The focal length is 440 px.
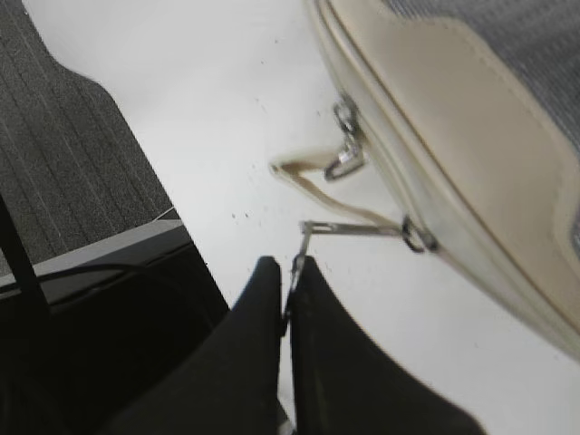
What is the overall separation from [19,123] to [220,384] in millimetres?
1679

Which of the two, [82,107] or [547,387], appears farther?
[82,107]

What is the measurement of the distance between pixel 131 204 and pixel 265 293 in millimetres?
1311

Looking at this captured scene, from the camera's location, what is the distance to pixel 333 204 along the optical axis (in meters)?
0.253

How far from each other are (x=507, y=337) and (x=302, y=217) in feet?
0.398

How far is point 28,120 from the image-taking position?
1.456 metres

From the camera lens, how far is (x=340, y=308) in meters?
0.091

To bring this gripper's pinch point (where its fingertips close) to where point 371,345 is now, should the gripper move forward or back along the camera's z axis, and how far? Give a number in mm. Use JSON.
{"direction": "back", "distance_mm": 43}

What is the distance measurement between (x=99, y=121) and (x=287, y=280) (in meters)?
1.418

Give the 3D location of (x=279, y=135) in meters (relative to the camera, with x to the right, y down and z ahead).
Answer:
(-0.007, -0.039, 0.264)

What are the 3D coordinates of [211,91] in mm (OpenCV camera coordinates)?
(-50, -68, 278)

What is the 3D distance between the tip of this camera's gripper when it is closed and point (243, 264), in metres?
0.146

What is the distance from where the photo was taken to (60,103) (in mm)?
1419

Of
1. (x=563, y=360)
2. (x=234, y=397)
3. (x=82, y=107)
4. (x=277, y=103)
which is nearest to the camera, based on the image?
(x=234, y=397)

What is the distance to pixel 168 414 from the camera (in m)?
0.059

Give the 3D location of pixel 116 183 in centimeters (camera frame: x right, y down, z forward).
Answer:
(-52.7, -5.2, 134.1)

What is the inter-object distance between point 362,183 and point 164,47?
158 millimetres

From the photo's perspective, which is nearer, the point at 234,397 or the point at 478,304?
the point at 234,397

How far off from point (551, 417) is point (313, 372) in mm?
204

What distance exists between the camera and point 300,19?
0.266 meters

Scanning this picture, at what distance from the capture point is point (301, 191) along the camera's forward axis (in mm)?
257

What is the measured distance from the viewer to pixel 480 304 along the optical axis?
0.227 m

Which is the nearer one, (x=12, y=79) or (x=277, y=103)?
(x=277, y=103)

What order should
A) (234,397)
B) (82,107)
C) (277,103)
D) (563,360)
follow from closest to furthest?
(234,397)
(563,360)
(277,103)
(82,107)

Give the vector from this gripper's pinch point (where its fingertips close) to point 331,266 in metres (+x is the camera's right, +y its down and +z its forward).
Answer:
(0.023, 0.012, 0.128)

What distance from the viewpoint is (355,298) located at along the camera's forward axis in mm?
244

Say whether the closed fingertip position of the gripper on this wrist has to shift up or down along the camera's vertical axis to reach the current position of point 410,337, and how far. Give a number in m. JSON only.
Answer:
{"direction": "down", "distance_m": 0.046}
